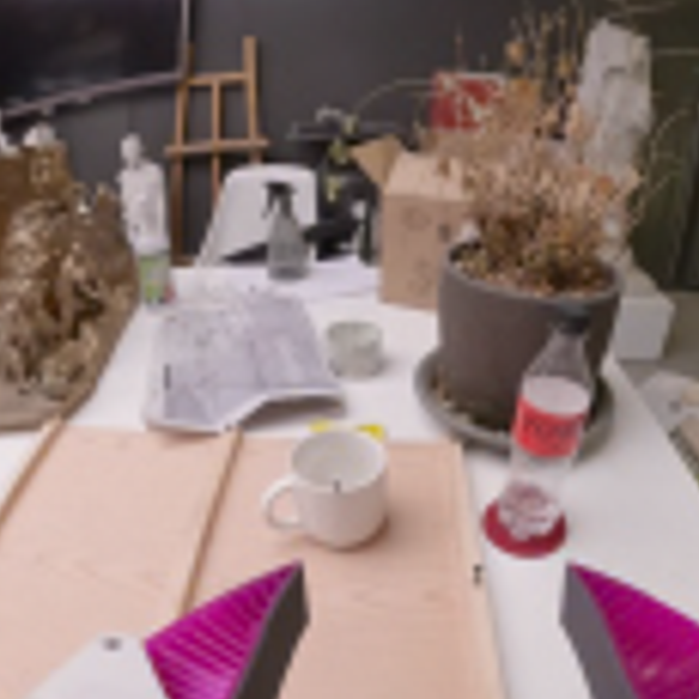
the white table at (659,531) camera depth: 47.7 cm
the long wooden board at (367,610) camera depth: 42.5 cm
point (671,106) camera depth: 249.2 cm
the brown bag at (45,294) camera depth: 73.8 cm
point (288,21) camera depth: 216.0 cm
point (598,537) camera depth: 48.0 cm
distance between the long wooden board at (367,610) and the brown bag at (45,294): 66.8 cm
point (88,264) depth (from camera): 79.5 cm
